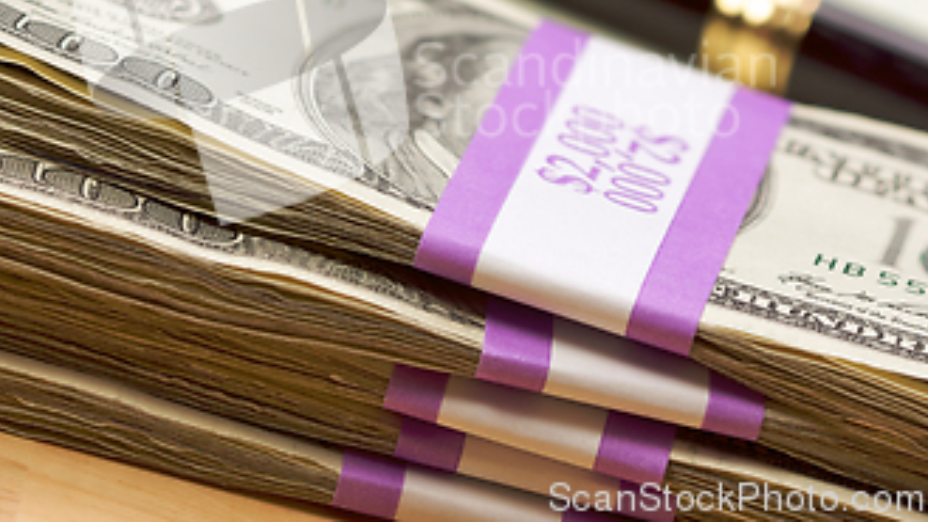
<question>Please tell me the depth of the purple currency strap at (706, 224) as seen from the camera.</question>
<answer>31.5 centimetres</answer>
